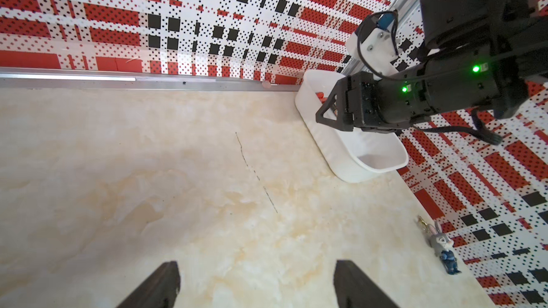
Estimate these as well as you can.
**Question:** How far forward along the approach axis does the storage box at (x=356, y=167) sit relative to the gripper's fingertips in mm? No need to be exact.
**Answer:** Around 254mm.

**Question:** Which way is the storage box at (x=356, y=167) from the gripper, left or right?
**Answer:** Right.

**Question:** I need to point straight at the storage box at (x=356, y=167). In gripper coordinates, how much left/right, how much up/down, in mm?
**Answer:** 178mm right; 96mm down.

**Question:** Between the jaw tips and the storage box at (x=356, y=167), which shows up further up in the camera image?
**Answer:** The storage box at (x=356, y=167).

